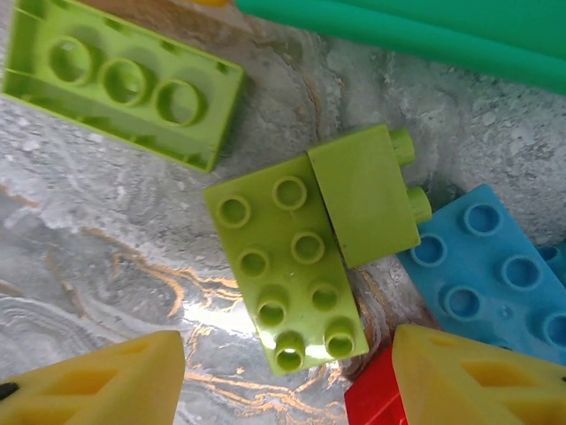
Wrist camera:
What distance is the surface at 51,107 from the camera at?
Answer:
The depth is 101 millimeters.
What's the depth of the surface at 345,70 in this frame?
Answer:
About 105 millimeters from the camera.
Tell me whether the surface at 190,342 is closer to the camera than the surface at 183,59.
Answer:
no
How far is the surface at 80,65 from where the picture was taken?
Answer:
I'd estimate 100 millimeters.
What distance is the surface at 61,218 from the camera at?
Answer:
120 millimeters or so.
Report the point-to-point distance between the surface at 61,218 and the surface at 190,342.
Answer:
The distance is about 64 millimeters.
